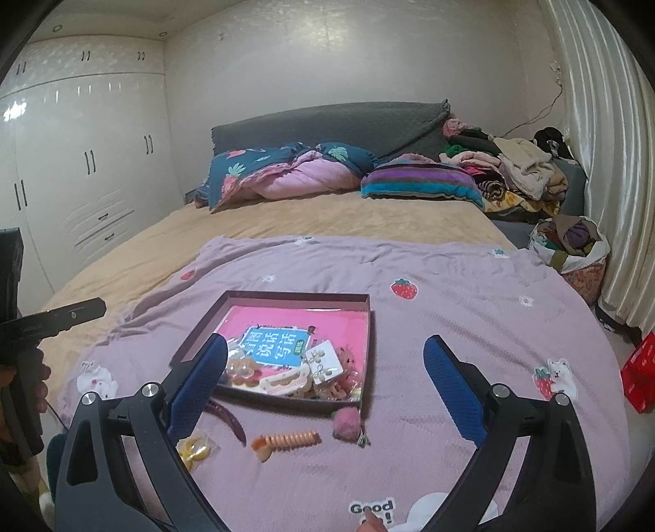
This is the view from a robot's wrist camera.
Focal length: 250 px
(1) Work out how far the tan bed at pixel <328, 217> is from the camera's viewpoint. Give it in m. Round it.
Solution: 0.98
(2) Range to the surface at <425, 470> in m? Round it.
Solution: 0.20
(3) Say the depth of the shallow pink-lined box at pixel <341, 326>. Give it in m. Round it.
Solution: 0.44
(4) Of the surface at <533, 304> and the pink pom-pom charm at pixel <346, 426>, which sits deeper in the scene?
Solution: surface at <533, 304>
